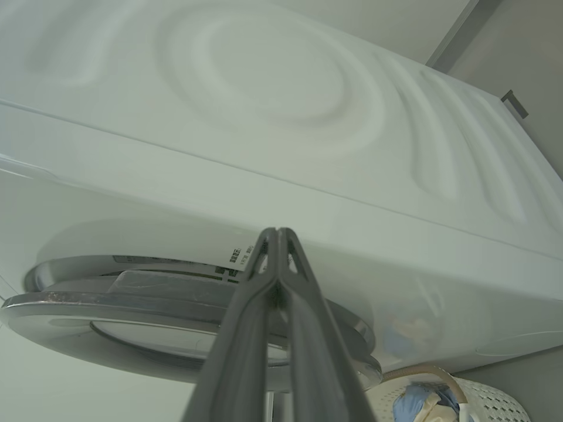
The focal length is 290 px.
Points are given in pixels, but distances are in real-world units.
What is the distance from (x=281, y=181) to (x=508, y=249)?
241 mm

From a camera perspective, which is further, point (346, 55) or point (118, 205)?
point (346, 55)

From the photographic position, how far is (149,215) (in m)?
0.194

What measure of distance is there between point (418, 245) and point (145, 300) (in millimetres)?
224

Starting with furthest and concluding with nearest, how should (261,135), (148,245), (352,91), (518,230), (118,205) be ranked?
(352,91), (518,230), (261,135), (148,245), (118,205)

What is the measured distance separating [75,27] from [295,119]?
0.227m

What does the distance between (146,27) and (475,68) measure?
2.256ft

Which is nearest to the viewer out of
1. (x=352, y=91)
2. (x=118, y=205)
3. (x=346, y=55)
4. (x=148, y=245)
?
(x=118, y=205)

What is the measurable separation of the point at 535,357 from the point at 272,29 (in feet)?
1.922

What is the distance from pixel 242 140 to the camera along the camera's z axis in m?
0.248

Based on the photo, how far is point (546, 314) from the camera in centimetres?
29.4

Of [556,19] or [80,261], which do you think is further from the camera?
[556,19]

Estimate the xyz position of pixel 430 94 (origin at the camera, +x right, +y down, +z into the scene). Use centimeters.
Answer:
(24.1, -19.0, 47.6)

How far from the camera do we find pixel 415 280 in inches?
9.69

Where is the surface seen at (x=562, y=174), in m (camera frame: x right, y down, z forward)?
(0.419, -0.054, 0.437)

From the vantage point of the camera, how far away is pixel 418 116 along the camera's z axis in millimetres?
406

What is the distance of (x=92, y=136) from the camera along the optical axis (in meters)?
0.193

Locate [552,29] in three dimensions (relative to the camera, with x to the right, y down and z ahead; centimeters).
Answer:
(47.3, -31.8, 49.8)

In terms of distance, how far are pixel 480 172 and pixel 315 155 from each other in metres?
0.243

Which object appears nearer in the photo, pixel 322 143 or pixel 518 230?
pixel 322 143

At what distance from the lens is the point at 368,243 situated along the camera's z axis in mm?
232

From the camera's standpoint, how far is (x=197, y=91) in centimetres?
26.3

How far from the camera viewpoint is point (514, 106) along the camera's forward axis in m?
0.540
